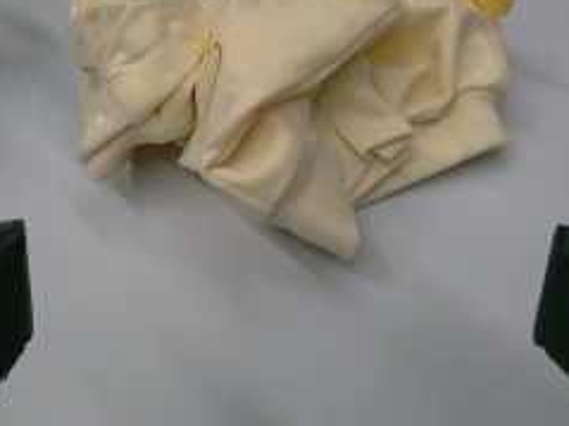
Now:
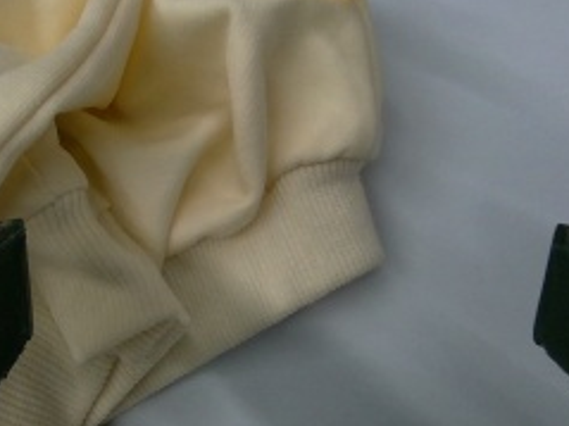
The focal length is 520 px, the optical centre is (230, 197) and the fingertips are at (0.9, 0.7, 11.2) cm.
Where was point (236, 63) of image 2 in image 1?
[450, 30]
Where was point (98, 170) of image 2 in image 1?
[374, 71]
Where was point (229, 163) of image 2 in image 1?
[432, 84]
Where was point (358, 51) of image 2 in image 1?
[499, 43]
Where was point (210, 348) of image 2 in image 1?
[416, 175]
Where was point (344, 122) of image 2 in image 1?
[493, 71]
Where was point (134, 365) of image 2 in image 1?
[379, 171]
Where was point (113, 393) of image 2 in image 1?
[366, 182]
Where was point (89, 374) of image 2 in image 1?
[357, 168]
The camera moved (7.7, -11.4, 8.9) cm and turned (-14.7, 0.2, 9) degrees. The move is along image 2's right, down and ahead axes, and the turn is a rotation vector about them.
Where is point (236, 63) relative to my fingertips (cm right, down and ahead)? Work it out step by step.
In image 1: (450, 30)
Lens distortion: small
Corrected for the turn = (450, 30) rotated by (14.7, -0.2, -9) degrees = (434, -173)
Disparity in y = -173 - 63 = -236 px
Pixels from centre = -173 - 197 = -370 px
Depth = (focal length * move down - pixels from centre * move ahead) / disparity = (520 * (-11.4) - (-370) * 8.9) / (-236) = (-5928 - (-3293)) / (-236) = -2635 / (-236) = 11.2 cm
Right of the camera = (x - centre x) * depth / focal length = (236 - 230) * 11.2 / 520 = 0.1 cm
Down from the camera = (y - centre y) * depth / focal length = (63 - 197) * 11.2 / 520 = -2.9 cm
From the fingertips = (right, down, depth) - fingertips = (0.1, -2.9, 11.2) - (0.9, 0.7, 11.2) = (-0.8, -3.6, 0.0) cm
Would closing now pinch that exact spot? no
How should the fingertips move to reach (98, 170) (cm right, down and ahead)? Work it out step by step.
In image 1: (374, 71)
Lens distortion: small
Corrected for the turn = (374, 71) rotated by (14.7, -0.2, -9) degrees = (353, -107)
Disparity in y = -107 - 170 = -277 px
Pixels from centre = -107 - 197 = -304 px
Depth = (focal length * move down - pixels from centre * move ahead) / disparity = (520 * (-11.4) - (-304) * 8.9) / (-277) = (-5928 - (-2705.6)) / (-277) = -3222.4 / (-277) = 11.6 cm
Right of the camera = (x - centre x) * depth / focal length = (98 - 230) * 11.6 / 520 = -2.9 cm
Down from the camera = (y - centre y) * depth / focal length = (170 - 197) * 11.6 / 520 = -0.6 cm
From the fingertips = (right, down, depth) - fingertips = (-2.9, -0.6, 11.6) - (0.9, 0.7, 11.2) = (-3.8, -1.3, 0.4) cm
Would closing now pinch that exact spot? maybe
